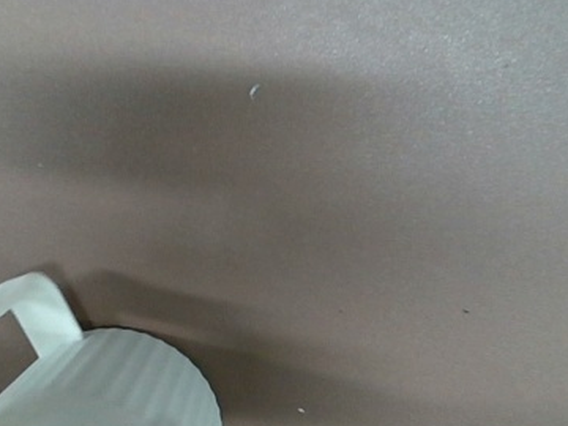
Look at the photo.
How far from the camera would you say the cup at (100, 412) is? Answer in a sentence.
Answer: That's 15.7 centimetres.
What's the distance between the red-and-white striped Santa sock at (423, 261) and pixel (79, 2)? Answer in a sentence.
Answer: I can't spot any red-and-white striped Santa sock.
